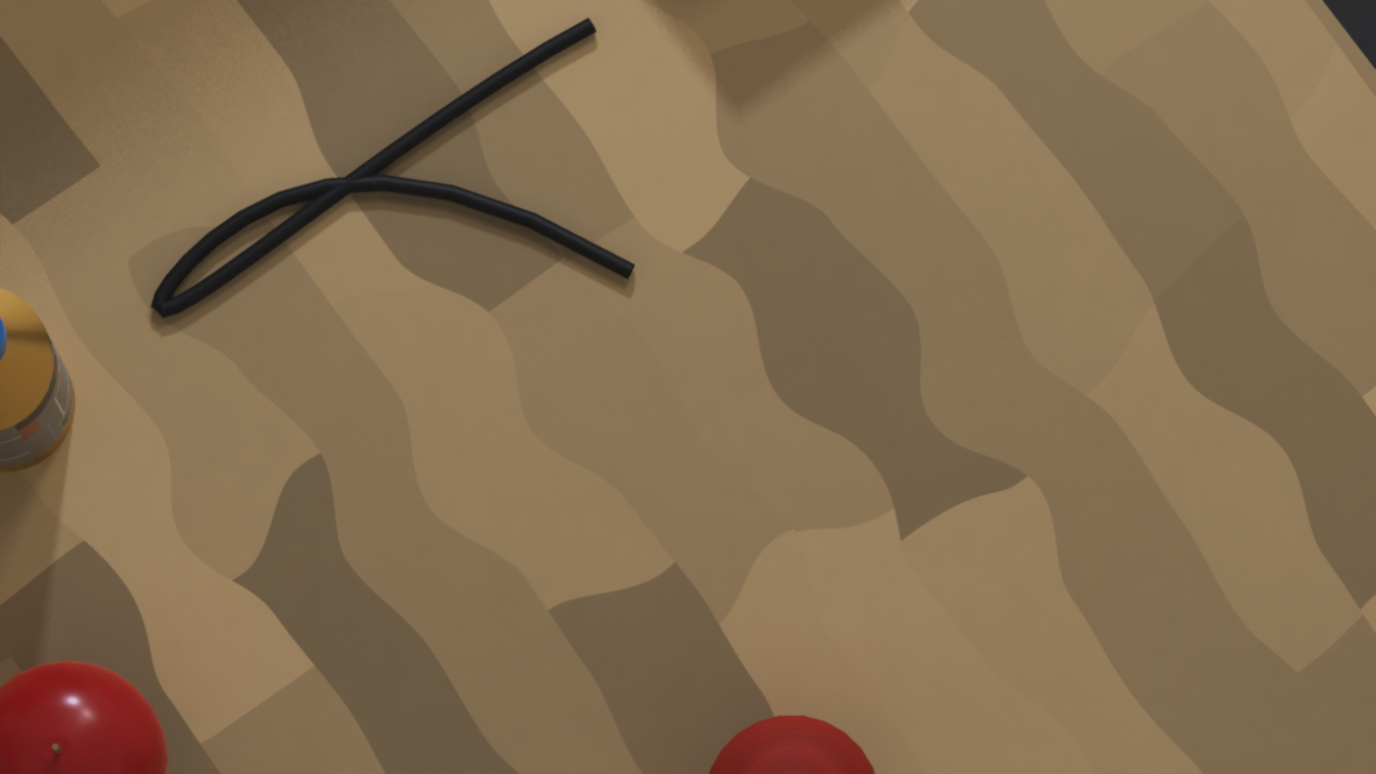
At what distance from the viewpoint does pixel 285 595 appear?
2412mm

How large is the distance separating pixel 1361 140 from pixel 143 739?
55.6 cm

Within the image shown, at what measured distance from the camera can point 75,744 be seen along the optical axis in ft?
7.633

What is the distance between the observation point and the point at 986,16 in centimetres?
245.8

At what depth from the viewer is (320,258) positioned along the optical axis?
7.997ft

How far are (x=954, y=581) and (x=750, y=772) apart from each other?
0.134 meters

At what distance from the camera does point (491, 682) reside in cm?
240.6

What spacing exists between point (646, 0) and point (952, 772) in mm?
343

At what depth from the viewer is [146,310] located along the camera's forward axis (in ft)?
7.983

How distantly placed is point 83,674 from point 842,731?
301 millimetres

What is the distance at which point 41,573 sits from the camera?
95.00 inches

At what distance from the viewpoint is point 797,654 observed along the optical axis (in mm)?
2408

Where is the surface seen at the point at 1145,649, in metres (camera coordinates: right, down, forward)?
(0.185, 0.106, 2.409)

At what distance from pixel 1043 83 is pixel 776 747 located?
0.310 metres

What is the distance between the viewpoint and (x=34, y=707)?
2333mm

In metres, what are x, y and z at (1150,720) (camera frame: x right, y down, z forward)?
(0.186, 0.134, 2.404)

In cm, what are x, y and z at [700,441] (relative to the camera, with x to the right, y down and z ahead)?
(0.5, 2.2, 242.4)

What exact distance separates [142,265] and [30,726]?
8.43 inches
